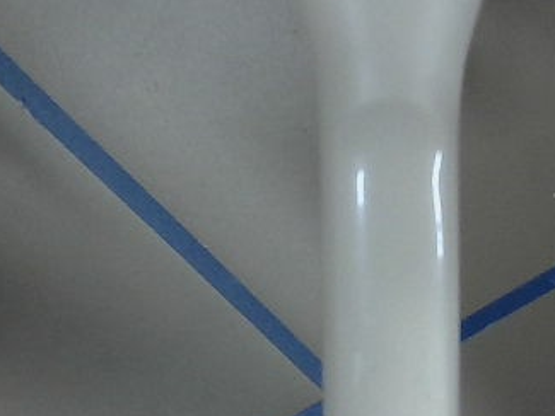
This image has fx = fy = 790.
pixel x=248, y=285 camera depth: 310 mm
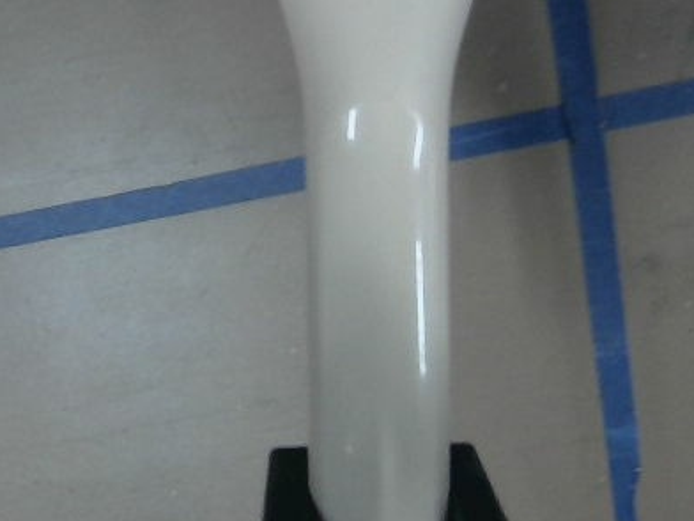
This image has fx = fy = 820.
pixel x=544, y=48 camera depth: 216 mm
